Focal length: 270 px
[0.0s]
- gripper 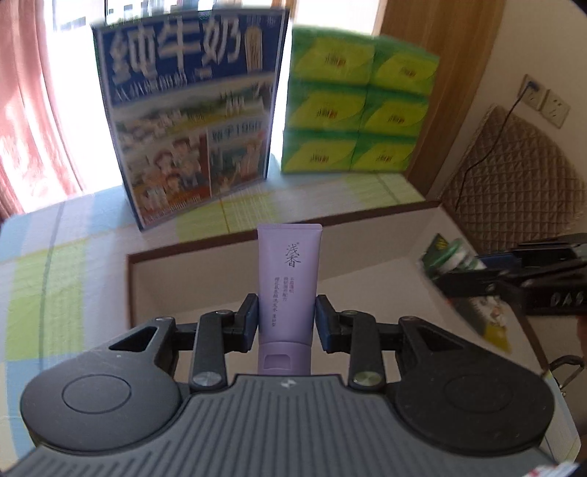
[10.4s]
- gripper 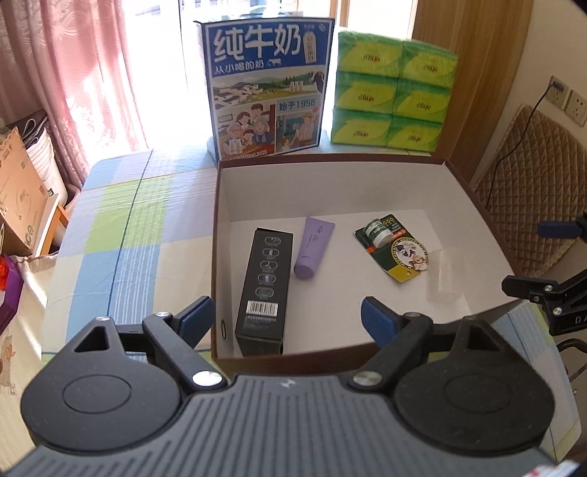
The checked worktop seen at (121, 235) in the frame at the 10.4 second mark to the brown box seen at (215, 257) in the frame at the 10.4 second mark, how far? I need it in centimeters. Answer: 25.9
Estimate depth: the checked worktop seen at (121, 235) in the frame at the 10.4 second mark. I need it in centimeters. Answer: 39.4
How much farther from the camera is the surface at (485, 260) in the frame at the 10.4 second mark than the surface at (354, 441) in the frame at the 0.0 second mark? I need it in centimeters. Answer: 25.8
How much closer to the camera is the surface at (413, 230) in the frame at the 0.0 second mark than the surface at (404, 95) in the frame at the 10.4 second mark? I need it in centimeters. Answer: 15.9
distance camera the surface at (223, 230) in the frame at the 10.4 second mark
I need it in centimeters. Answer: 31.6
